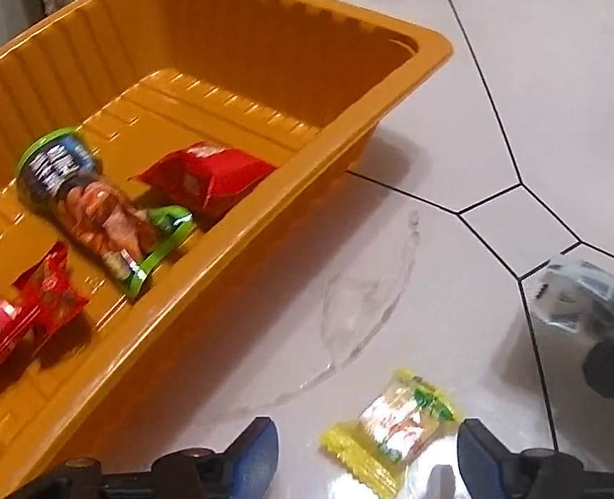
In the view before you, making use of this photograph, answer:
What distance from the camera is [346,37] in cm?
24.8

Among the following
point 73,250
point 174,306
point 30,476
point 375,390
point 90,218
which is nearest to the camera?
point 30,476

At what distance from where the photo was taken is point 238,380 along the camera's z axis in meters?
0.20

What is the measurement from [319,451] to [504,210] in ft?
0.48

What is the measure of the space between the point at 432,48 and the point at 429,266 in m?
0.10

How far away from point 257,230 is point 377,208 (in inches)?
4.16

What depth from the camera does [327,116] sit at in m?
0.28

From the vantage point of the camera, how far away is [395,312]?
215 mm

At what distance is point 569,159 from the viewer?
0.27 metres

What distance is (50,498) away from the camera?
81mm

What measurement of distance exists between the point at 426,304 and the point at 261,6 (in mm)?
179

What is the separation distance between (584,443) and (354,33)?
0.21 metres

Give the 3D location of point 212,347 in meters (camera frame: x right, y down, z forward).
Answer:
(-0.038, 0.038, 0.208)

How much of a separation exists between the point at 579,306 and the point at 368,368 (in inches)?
3.26

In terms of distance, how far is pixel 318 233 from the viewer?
243 millimetres

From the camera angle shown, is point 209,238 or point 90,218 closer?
point 209,238

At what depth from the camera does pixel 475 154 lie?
27.5 centimetres

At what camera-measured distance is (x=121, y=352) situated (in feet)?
0.43

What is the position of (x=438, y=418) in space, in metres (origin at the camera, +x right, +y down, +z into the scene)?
(0.045, 0.059, 0.175)

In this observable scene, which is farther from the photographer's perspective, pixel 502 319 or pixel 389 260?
pixel 389 260

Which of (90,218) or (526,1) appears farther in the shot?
(526,1)

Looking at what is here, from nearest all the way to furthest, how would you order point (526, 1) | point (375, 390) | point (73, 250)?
1. point (375, 390)
2. point (73, 250)
3. point (526, 1)

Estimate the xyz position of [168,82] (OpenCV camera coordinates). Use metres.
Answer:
(-0.090, -0.107, 0.321)
